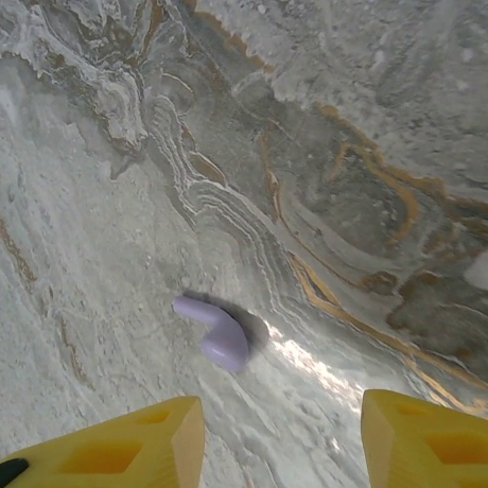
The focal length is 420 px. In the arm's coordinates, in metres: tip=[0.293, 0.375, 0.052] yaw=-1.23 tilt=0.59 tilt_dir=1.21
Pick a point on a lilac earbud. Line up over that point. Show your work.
Lilac earbud: pixel (225, 342)
Going straight down, the gripper lands at: (332, 365)
Gap right in the image ≈ -0.031 m
Gap up in the image ≈ 0.007 m
Image right, in the arm's axes = (cos(yaw), sin(yaw)) = (cos(-1.23), sin(-1.23)) = (0.334, -0.942)
Image up, in the arm's axes = (-sin(yaw), cos(yaw)) = (0.942, 0.334)
Move = gap right × image right + gap up × image up = -0.031 × (0.334, -0.942) + 0.007 × (0.942, 0.334) = (-0.004, 0.032) m
Target = tip + move = (0.293, 0.375) + (-0.004, 0.032) = (0.289, 0.407) m
Distance to move = √((-0.004)² + 0.032²) = 0.032 m
Lined up already (within 0.02 m)? 0.032 ≥ 0.02, so no
